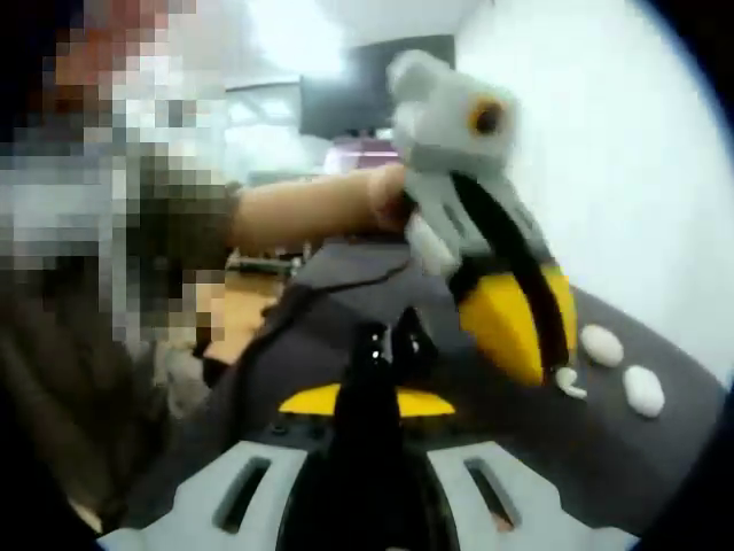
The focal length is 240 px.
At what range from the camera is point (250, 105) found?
2131 millimetres

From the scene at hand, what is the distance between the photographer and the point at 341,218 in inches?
9.16

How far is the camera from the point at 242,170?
7.853ft

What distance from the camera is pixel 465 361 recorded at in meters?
0.163

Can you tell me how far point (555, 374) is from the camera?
0.136 m

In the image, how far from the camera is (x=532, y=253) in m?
0.105

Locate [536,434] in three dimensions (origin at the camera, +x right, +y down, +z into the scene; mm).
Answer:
(93, 87, 88)

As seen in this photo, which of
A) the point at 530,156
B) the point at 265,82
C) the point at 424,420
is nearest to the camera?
the point at 424,420

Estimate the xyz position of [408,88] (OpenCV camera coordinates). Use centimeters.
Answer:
(2.3, -10.4, 10.4)

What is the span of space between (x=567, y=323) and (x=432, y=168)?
113 mm

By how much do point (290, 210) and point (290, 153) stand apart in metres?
2.612

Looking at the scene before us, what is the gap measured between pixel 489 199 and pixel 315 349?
0.150m

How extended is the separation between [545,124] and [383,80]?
0.585 meters

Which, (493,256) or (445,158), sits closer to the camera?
(493,256)

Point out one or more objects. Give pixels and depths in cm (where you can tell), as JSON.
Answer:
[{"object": "dark screen", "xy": [344, 98], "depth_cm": 71.7}, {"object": "white earphone", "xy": [568, 383]}, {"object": "cases", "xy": [601, 344]}]

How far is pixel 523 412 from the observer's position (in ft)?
0.349

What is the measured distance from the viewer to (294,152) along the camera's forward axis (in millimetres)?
2369
